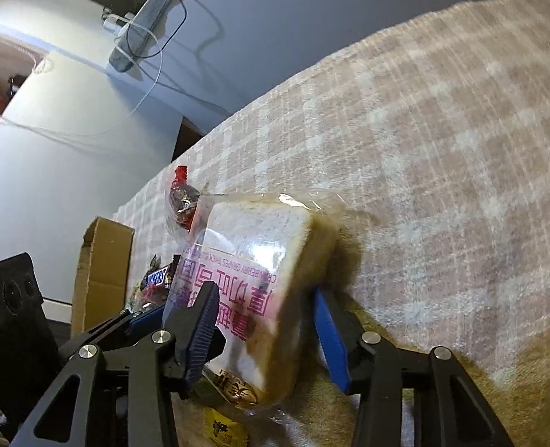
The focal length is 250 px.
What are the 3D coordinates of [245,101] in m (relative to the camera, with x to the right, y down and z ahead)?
(-0.087, -0.370, 0.700)

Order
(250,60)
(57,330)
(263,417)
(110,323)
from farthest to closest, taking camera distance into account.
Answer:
(250,60)
(57,330)
(110,323)
(263,417)

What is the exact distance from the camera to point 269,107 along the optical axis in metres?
0.21

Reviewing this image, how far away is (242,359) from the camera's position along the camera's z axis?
11.1cm

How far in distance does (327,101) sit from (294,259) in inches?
4.96

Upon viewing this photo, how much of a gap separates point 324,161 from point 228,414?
0.616 ft

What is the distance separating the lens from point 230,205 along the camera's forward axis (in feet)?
0.46

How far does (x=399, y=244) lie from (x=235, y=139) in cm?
18.1

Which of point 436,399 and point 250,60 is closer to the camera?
point 436,399

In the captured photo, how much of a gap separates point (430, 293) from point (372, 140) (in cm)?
9.2

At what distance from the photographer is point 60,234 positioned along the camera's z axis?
394mm

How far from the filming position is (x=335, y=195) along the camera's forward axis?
0.478 feet

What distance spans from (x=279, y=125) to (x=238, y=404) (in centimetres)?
19.6

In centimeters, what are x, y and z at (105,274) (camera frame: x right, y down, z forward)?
(-24.0, 7.2, 29.6)

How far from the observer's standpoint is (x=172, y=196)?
0.697 feet

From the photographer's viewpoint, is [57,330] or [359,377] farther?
[57,330]

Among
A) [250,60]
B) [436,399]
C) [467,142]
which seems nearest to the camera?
[436,399]

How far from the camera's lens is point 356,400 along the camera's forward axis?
0.321ft

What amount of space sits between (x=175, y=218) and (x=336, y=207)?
13.5 cm

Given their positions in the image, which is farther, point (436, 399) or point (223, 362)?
point (223, 362)

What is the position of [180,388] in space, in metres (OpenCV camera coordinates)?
(-0.028, 0.051, 0.062)

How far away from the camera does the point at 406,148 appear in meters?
0.12

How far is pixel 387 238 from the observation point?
0.12 m
